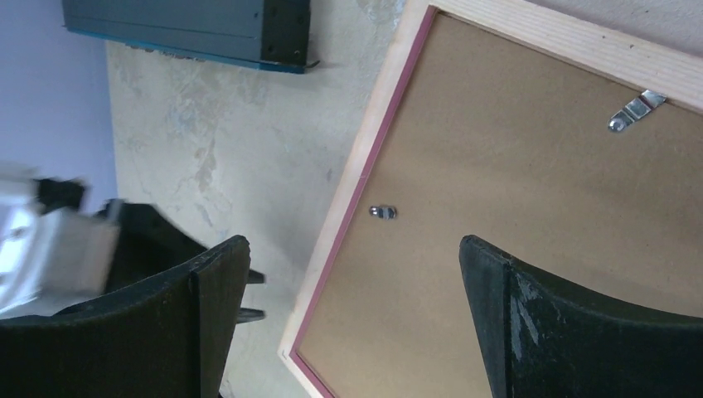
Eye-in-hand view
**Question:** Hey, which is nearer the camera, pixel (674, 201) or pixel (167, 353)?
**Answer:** pixel (167, 353)

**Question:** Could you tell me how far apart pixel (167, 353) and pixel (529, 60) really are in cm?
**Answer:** 20 cm

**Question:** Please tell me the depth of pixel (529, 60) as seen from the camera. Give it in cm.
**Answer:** 18 cm

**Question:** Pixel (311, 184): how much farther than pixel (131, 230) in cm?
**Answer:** 9 cm

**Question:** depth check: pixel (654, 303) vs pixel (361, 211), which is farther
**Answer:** pixel (361, 211)

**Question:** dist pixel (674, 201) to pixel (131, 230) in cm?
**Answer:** 28 cm

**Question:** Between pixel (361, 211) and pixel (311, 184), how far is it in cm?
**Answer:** 6 cm

